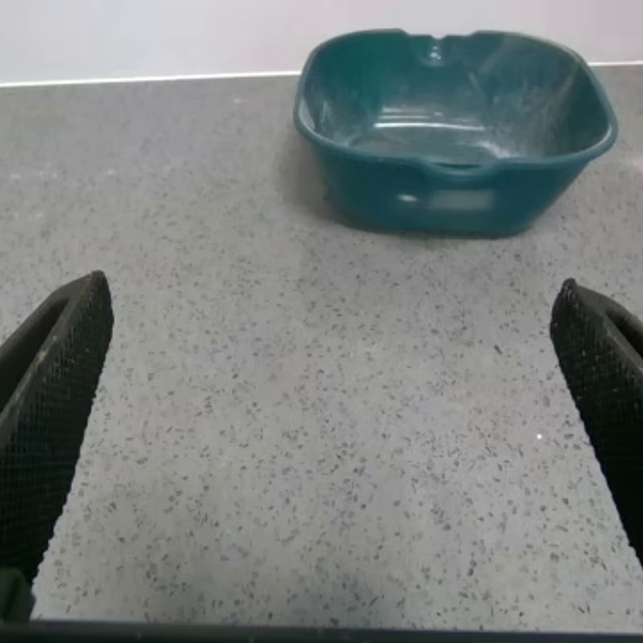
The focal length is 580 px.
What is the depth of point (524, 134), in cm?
46.6
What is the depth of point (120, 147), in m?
0.51
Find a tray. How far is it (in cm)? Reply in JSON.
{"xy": [452, 170], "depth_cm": 35.4}
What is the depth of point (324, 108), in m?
0.46
